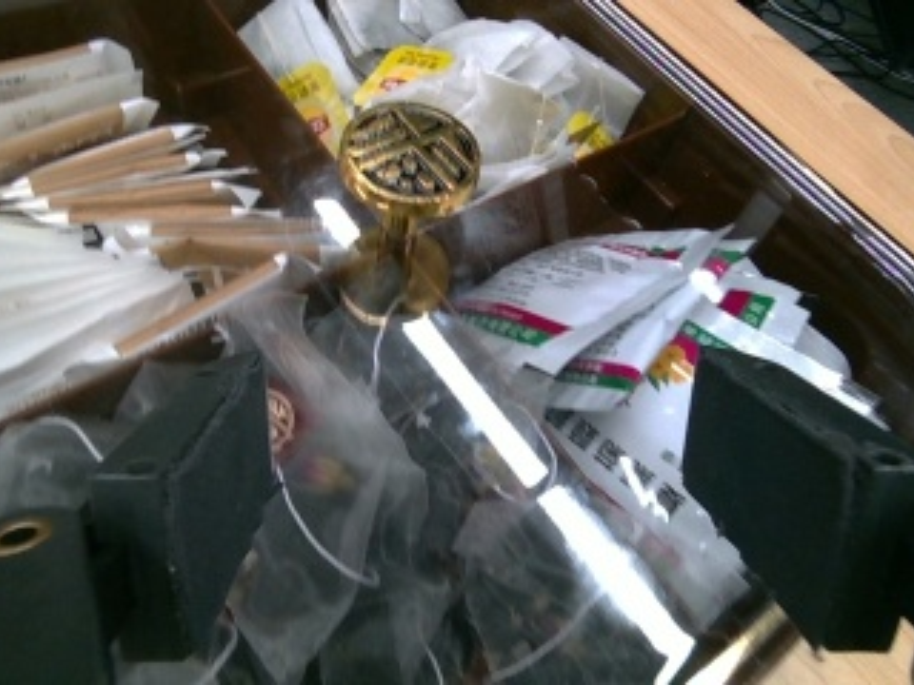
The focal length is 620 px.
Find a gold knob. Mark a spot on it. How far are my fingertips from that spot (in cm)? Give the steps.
Where the fingertips would meet: at (476, 378), depth ≈ 11.2 cm
Gold knob: at (409, 149), depth ≈ 14.1 cm
Ahead = object depth - fingertip depth = 14.1 - 11.2 = 2.9 cm
Right of the fingertips ≈ -1.3 cm
Down from the fingertips ≈ -5.0 cm
Distance = √(ahead² + right² + down²) = √(2.9² + (-1.3)² + (-5.0)²) = 5.9 cm
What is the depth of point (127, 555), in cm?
6.4
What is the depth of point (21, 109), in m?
0.180
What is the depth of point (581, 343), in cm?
16.0
